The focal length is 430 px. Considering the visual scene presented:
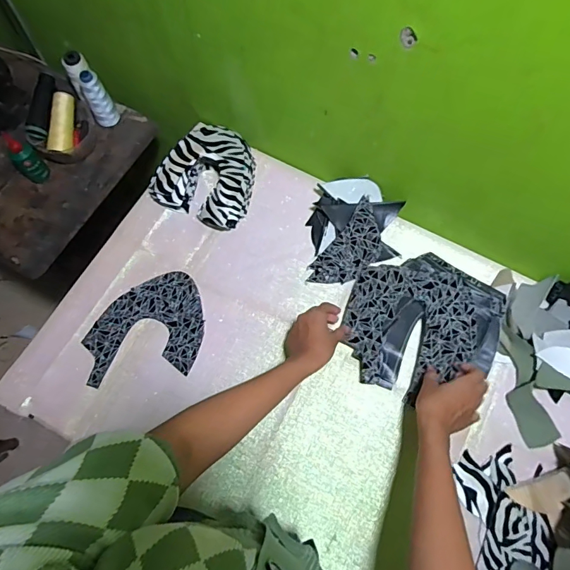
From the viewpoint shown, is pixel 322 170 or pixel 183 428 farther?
pixel 322 170

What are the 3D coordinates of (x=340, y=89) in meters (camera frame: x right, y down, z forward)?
(0.078, -0.276, 0.618)

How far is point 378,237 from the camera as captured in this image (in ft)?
2.504

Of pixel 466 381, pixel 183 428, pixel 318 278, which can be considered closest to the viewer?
pixel 183 428

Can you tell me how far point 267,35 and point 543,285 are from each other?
57.8cm

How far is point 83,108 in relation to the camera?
875mm

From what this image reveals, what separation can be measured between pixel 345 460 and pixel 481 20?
1.953 feet

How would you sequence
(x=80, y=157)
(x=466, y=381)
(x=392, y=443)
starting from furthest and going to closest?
1. (x=80, y=157)
2. (x=392, y=443)
3. (x=466, y=381)

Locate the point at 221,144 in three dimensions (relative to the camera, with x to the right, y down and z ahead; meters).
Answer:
(-0.115, -0.254, 0.786)

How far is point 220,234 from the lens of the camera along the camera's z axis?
80.3 centimetres

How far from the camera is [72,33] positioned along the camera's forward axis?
878mm

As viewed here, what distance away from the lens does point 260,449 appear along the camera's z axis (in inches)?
26.34

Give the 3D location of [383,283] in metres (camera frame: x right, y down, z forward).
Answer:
(0.161, -0.002, 0.706)

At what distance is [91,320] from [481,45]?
0.687 metres

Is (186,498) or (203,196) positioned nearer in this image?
(186,498)

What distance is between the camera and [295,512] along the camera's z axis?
2.106ft

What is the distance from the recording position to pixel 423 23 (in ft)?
1.587

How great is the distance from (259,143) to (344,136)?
21.4 centimetres

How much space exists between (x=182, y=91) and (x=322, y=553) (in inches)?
32.47

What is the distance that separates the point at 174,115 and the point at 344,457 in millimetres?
720

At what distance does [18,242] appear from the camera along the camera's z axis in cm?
80.9

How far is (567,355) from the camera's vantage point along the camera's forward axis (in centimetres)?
68.0

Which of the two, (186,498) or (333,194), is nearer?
(186,498)
